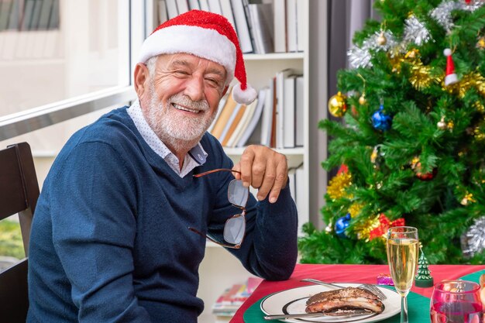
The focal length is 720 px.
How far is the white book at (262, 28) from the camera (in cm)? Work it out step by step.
Edges: (259, 4), (265, 53)
True size: about 20.9 cm
Size in the image = sqrt((265 - 259)^2 + (53 - 4)^2) = 49 px
Depth = focal length * true size / size in the image = 720 * 20.9 / 49 = 307.1 cm
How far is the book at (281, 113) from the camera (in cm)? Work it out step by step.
Edges: (283, 70), (276, 148)
True size: about 32.5 cm
Size in the image = sqrt((283 - 276)^2 + (148 - 70)^2) = 78 px
Depth = focal length * true size / size in the image = 720 * 32.5 / 78 = 300.0 cm
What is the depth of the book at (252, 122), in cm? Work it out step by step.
Edges: (267, 88), (241, 147)
True size: about 27.2 cm
Size in the image = sqrt((267 - 241)^2 + (147 - 88)^2) = 64 px
Depth = focal length * true size / size in the image = 720 * 27.2 / 64 = 306.0 cm
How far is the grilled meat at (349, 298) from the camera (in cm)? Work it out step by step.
Edges: (305, 304), (384, 304)
True size: about 13.2 cm
Size in the image = 384 - 305 = 79 px
Depth = focal length * true size / size in the image = 720 * 13.2 / 79 = 120.3 cm
